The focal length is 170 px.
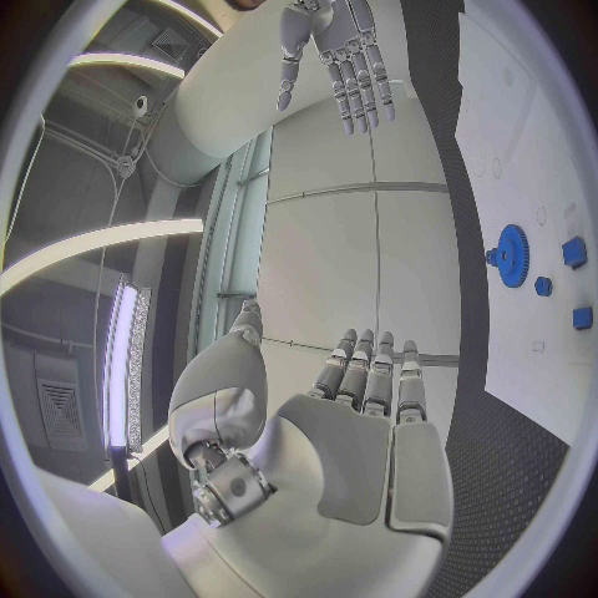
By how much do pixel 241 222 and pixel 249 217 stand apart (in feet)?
0.44

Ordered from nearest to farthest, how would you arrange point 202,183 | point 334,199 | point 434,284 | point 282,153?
point 434,284 → point 334,199 → point 282,153 → point 202,183

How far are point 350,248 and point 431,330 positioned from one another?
2.067 feet

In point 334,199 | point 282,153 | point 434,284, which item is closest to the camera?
point 434,284

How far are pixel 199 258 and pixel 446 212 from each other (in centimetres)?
205.7

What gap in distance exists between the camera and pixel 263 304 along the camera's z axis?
1.23 metres

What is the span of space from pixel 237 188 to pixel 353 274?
1736 millimetres

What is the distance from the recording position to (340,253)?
3.422 ft

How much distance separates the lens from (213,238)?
5.381 feet

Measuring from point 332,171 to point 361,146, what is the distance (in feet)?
0.96

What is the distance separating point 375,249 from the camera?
95.5 cm

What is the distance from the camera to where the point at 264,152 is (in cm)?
176.9

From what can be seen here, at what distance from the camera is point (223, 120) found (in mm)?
1005

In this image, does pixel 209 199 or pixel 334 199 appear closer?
pixel 334 199

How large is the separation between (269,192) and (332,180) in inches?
21.77

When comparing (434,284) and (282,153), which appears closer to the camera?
(434,284)

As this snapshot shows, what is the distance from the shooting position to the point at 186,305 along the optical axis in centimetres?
144.9

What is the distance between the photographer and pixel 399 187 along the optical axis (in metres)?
0.93

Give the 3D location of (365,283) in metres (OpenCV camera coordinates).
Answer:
(0.384, -0.085, 0.963)

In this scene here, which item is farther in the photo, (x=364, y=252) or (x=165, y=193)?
(x=165, y=193)

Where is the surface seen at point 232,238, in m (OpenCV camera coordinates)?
(-0.792, -0.579, 1.811)

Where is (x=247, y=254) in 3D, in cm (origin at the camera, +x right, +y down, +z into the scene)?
(-56.8, -39.4, 171.2)

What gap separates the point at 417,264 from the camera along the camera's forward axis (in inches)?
33.55
